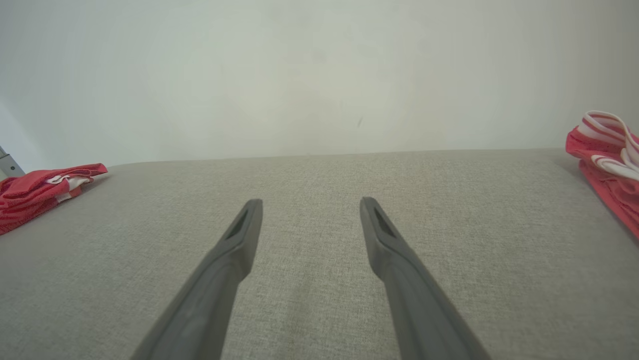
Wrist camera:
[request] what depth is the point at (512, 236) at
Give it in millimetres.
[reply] From the viewpoint of this photo, the point at (512, 236) is 171 millimetres away.
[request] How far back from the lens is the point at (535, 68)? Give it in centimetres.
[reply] The camera is separated from the point at (535, 68) by 36.4 centimetres.
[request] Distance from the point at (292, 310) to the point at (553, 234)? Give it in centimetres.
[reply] The point at (553, 234) and the point at (292, 310) are 18.7 centimetres apart.
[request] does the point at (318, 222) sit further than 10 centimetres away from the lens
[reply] yep
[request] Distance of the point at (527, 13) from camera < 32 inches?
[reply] yep
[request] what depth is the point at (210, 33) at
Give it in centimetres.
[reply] The point at (210, 33) appears at a camera distance of 46.3 centimetres.
